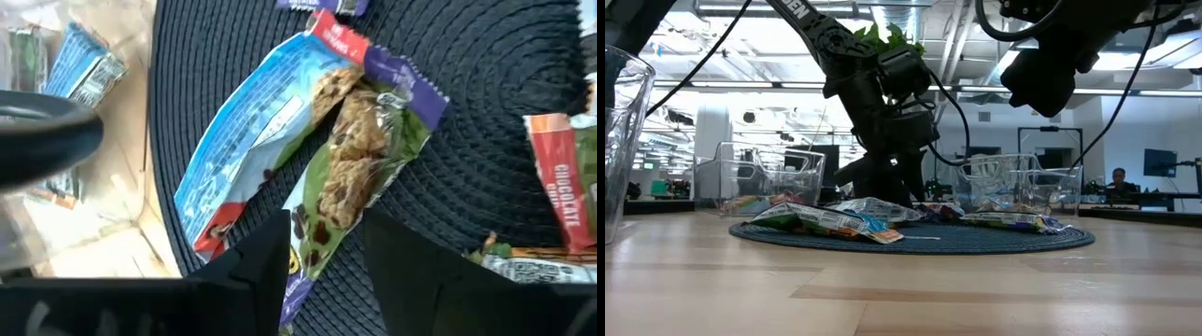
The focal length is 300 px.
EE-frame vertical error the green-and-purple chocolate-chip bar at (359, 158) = Up: 2 cm.
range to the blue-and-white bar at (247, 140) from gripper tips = 5 cm.
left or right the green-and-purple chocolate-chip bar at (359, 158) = Right.
